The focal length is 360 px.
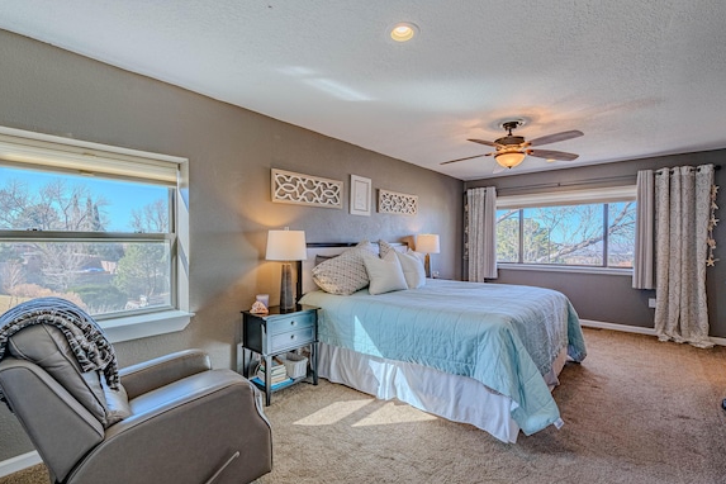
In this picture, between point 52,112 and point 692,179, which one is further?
point 692,179

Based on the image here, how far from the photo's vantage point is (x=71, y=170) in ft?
7.48

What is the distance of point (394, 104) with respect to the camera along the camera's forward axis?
2901 mm

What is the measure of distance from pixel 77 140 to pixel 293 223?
5.57 ft

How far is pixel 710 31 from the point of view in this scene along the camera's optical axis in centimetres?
183

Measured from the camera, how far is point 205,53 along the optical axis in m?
2.18

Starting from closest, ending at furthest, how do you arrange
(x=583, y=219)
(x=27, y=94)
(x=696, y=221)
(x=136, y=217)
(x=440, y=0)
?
(x=440, y=0) → (x=27, y=94) → (x=136, y=217) → (x=696, y=221) → (x=583, y=219)

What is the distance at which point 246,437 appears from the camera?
1650mm

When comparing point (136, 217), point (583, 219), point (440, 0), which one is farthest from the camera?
point (583, 219)

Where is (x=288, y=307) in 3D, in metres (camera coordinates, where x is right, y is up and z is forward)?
(-0.63, -0.56, 3.03)

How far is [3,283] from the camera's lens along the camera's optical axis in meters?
2.06

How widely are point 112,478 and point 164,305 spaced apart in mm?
1578

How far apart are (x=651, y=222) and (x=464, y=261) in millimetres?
2647

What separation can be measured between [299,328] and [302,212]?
1.20 metres

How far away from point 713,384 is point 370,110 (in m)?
3.75

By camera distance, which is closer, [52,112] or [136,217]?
[52,112]

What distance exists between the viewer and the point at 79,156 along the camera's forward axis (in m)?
2.27

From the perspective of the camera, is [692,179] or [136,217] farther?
[692,179]

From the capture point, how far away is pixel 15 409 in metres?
1.15

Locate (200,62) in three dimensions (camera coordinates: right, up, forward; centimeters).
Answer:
(-101, 112, 229)

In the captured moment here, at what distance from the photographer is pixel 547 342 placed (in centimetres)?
267

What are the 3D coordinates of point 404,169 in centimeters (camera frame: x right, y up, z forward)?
(58, 100, 494)

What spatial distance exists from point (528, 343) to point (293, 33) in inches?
94.4
